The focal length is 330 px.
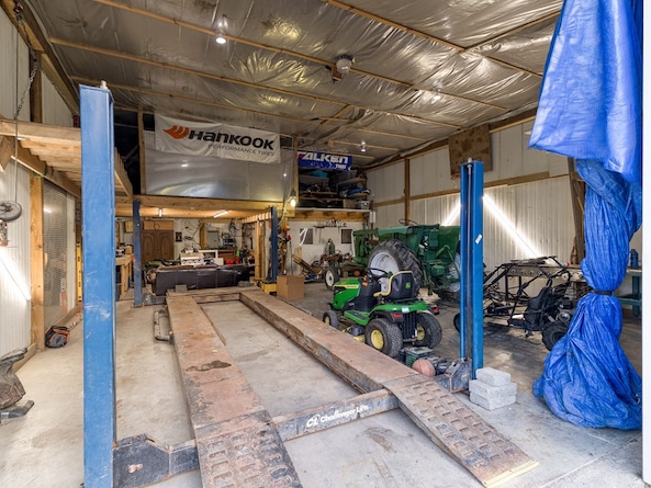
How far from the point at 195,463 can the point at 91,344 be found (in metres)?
0.99

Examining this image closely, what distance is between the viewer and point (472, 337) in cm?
314

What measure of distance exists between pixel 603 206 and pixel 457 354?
2.41 metres

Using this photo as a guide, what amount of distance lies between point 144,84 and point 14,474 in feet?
22.5

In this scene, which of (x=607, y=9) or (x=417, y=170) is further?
(x=417, y=170)

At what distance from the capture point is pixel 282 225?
32.4 feet

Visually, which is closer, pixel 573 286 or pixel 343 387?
pixel 343 387

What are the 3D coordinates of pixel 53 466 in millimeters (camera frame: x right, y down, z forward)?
(-1785, 1460, 2123)

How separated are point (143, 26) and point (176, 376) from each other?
491 centimetres

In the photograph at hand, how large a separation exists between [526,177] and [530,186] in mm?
266

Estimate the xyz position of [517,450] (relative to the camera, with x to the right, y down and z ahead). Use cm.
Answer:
(127, 137, 221)

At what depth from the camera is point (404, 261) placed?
6.35m

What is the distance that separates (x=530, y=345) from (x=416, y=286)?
6.04ft

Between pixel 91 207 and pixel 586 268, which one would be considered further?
pixel 586 268

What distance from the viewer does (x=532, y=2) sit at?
4267 mm

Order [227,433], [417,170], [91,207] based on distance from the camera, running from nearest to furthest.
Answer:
[91,207], [227,433], [417,170]

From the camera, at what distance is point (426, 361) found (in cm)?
344

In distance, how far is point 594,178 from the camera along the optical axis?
2608 millimetres

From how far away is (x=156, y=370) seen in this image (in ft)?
12.2

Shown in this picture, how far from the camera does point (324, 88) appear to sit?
682cm

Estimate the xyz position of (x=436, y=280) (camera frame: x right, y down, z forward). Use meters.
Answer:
(2.57, 0.84, 7.74)

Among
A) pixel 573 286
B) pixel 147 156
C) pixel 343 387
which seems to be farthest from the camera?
pixel 147 156

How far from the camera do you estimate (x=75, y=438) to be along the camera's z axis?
243cm
